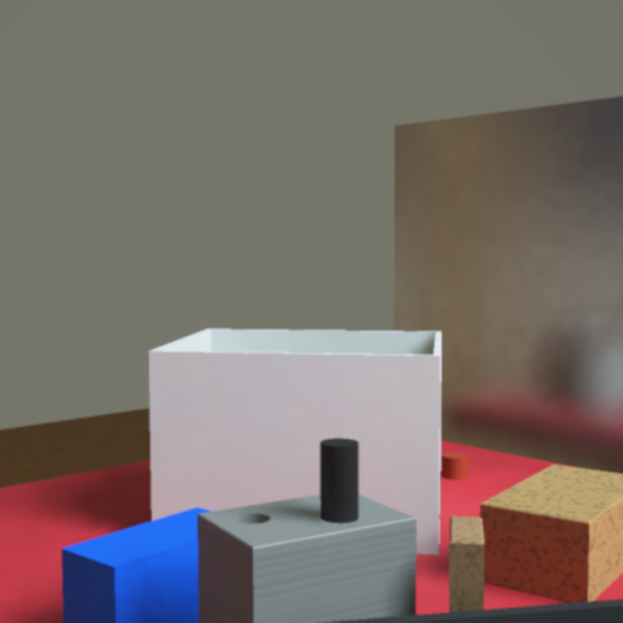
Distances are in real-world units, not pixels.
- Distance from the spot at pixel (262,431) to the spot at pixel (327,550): 214 mm
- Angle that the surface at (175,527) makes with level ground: 0 degrees
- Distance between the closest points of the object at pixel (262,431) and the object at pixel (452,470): 34 mm
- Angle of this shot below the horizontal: 4 degrees
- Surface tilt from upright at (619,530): 0 degrees
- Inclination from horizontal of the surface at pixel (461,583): 90 degrees
